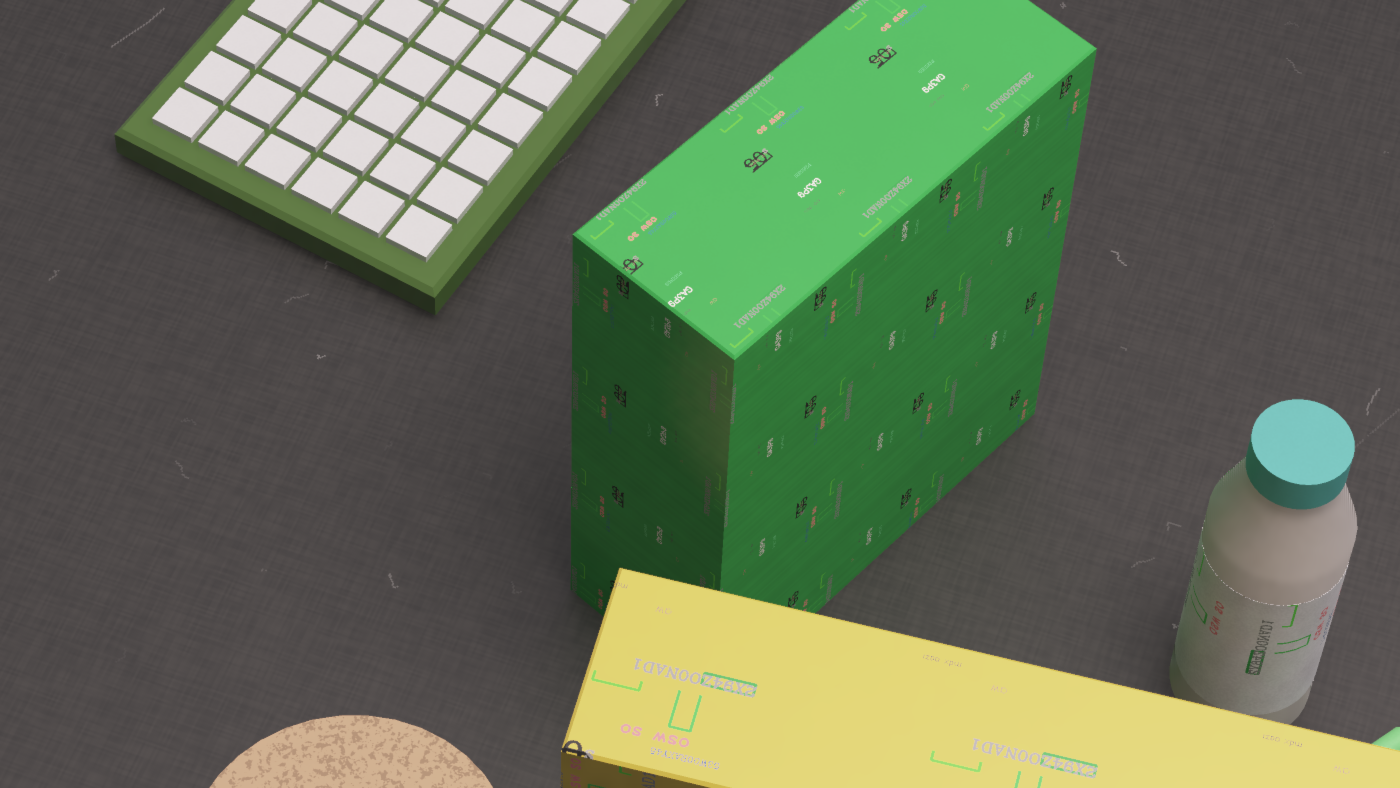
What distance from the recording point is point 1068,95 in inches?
46.95

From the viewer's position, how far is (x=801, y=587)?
1.271 m

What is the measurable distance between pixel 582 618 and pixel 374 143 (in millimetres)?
193

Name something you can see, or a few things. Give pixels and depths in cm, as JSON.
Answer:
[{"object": "bottle", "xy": [1269, 567], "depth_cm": 119.6}]

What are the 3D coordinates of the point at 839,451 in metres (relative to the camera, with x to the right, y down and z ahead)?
(0.042, 0.017, 1.225)

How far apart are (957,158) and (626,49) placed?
27.2 centimetres

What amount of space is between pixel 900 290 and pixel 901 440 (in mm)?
89

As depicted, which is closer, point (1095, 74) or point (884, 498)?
point (884, 498)

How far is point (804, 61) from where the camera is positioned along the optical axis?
3.872 feet

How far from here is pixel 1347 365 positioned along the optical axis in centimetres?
135.8

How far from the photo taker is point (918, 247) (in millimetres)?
1174

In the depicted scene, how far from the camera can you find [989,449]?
1329 millimetres

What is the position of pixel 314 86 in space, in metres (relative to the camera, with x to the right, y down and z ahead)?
(-0.132, -0.105, 1.391)

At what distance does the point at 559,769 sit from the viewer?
1261 millimetres

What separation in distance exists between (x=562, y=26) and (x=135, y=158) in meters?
0.154

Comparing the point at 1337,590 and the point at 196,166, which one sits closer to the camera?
the point at 1337,590

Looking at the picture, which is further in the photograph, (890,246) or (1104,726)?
(890,246)

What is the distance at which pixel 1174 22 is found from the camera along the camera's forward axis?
1441mm
